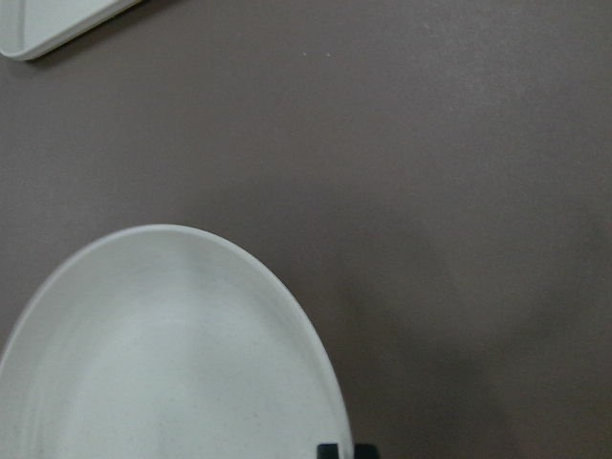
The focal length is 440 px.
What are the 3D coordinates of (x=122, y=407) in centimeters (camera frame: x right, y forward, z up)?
(-9.1, 21.8, -8.9)

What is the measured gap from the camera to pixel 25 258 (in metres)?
0.28

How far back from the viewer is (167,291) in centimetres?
21.7

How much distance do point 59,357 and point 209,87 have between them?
170 millimetres

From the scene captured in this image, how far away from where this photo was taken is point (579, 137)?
0.19 meters

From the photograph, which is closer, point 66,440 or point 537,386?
point 537,386

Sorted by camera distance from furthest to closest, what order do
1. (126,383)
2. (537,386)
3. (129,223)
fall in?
(129,223) > (126,383) > (537,386)

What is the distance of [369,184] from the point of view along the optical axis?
0.21 m

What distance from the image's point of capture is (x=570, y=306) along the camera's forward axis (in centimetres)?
17.0

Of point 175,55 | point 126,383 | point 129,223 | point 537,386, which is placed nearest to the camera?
point 537,386

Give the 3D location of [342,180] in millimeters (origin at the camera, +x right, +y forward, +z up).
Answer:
(18, 219, 24)

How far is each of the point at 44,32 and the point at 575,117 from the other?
0.37 meters

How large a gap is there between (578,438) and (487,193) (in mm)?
99

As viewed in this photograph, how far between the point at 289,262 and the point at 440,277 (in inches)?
2.81

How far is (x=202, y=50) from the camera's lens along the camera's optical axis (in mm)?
278

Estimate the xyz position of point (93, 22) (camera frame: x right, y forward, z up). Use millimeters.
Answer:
(-151, 311, 145)

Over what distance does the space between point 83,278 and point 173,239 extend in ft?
0.17

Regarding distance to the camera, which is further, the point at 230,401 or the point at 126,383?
the point at 126,383

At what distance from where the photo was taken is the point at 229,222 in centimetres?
23.6

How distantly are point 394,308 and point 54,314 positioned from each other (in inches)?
6.56

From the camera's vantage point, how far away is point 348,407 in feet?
0.62

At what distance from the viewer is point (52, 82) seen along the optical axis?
32.4 centimetres

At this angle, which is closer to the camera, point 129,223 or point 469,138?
point 469,138
